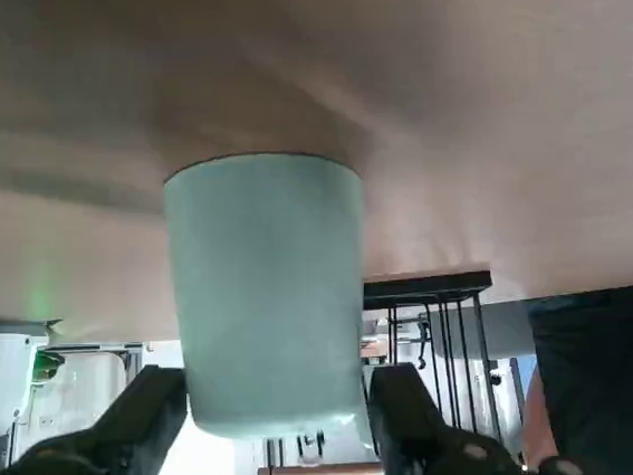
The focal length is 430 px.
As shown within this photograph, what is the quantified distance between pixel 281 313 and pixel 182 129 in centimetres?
5.8

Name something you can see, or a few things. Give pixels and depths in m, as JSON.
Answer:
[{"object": "cup", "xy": [265, 290], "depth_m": 0.126}]

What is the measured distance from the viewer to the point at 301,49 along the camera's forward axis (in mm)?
91

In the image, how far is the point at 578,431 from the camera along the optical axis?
74.5 centimetres

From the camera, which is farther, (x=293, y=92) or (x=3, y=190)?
(x=3, y=190)

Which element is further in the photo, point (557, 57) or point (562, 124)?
point (562, 124)

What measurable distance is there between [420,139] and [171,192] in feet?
0.275

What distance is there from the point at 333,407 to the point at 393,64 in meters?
0.093

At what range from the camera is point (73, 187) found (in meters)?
0.145

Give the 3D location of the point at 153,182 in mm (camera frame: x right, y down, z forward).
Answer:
(-56, -19, 148)

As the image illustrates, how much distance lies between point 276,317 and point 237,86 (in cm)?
6.3

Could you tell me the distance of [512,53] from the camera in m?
0.098

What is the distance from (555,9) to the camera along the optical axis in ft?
0.282

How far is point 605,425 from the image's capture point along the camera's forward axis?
0.715m

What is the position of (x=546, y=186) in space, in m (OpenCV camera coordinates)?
(0.099, -0.022, 0.186)

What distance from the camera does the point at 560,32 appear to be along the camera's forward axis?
9.3 centimetres

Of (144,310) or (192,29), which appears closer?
(192,29)

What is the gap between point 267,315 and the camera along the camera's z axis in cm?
12.4
